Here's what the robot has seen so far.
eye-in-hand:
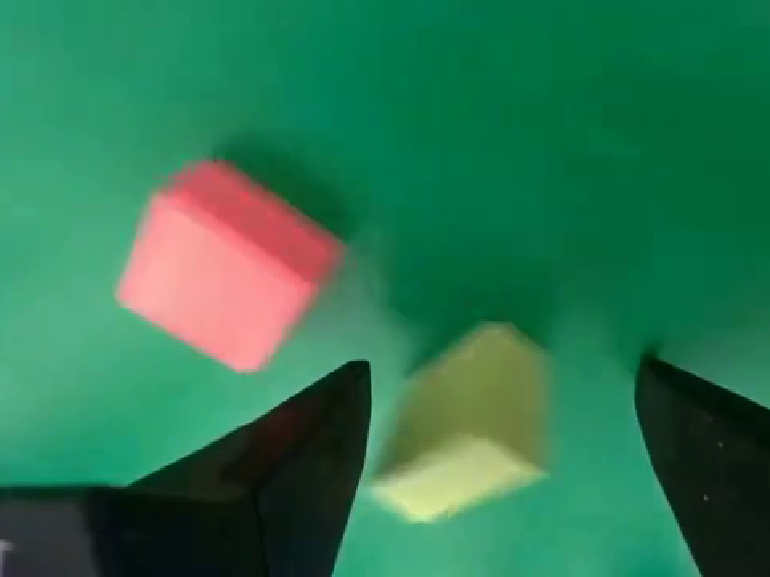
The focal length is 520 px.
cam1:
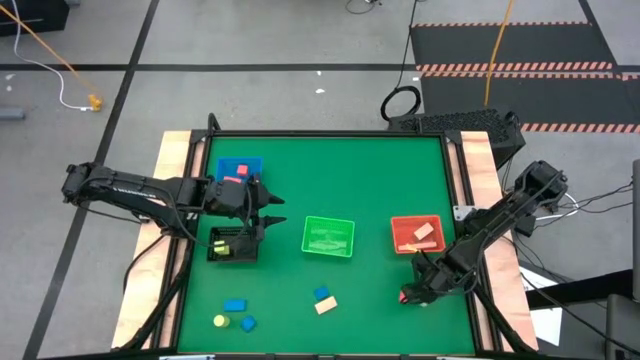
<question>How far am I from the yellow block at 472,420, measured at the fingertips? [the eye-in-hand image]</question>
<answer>2.2 cm</answer>
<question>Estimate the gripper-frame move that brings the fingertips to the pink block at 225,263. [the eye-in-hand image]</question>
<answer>left: 5.1 cm, up: 2.7 cm and back: 0.6 cm</answer>
